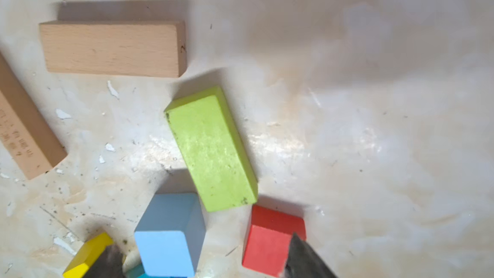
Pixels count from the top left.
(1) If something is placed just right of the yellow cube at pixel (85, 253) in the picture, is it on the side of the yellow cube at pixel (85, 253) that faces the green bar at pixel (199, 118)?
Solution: yes
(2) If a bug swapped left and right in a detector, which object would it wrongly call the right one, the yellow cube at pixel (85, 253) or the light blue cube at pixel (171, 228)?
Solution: the yellow cube
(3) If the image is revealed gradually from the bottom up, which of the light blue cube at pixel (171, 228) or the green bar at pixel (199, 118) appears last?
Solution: the green bar
